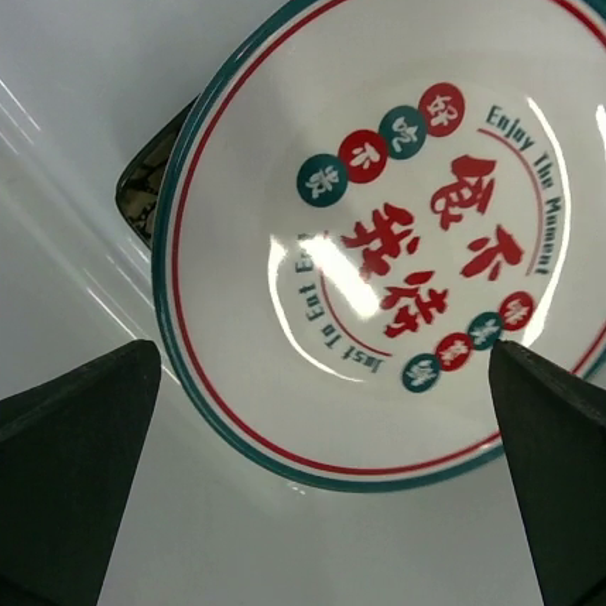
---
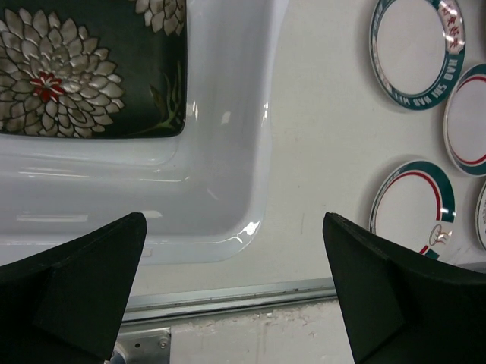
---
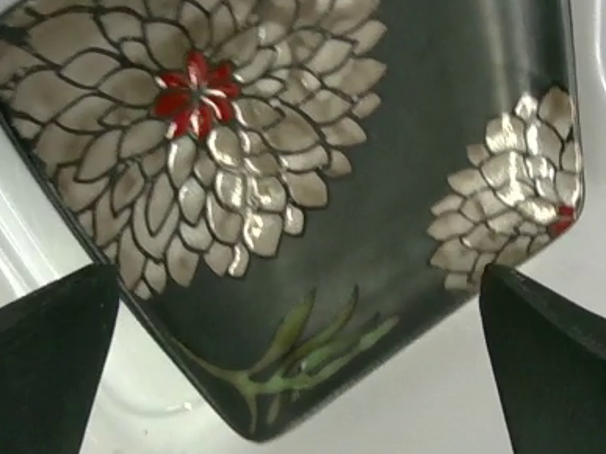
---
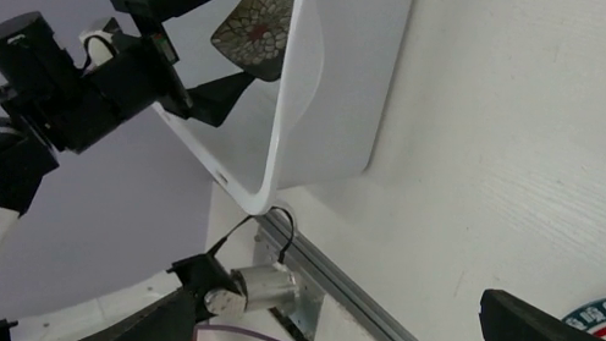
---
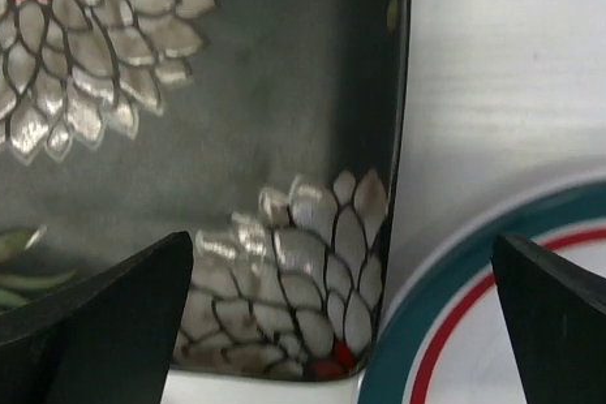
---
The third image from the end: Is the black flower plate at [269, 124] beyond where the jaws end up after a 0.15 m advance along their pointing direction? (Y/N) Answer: N
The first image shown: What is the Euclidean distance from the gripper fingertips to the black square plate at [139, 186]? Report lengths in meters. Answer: 0.10 m
